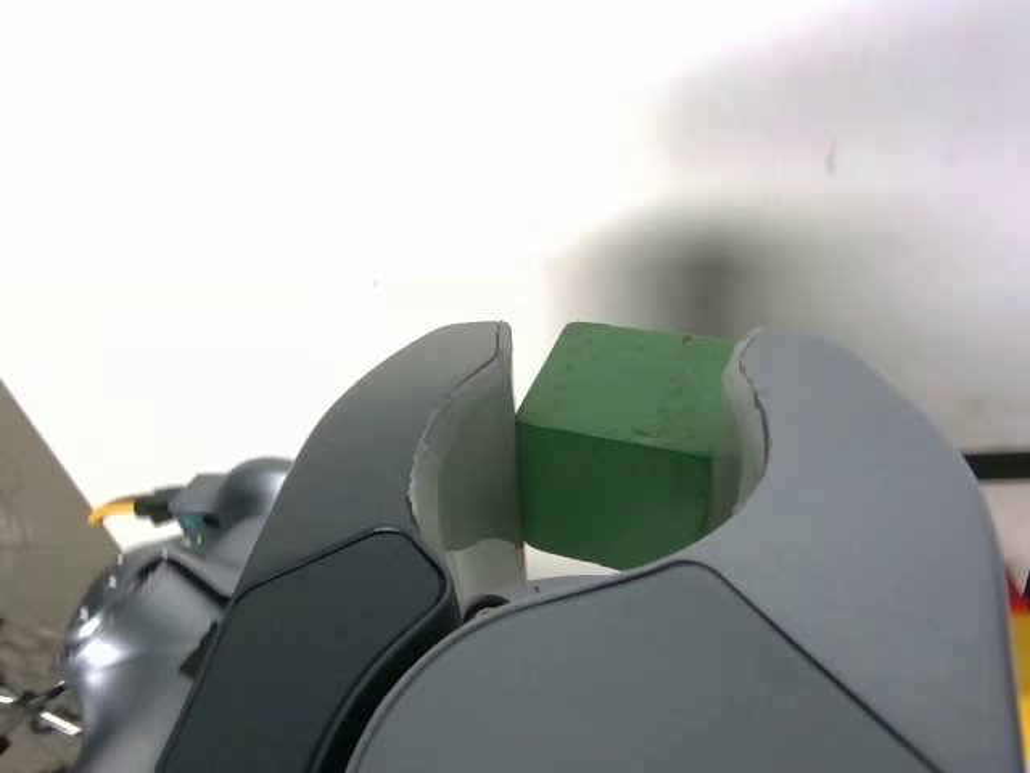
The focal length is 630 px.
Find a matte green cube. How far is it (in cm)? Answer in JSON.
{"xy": [617, 422], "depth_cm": 11.2}
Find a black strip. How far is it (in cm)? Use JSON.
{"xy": [992, 466], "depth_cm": 27.0}
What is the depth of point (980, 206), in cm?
21.8
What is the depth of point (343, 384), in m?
0.32
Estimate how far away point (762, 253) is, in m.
0.24
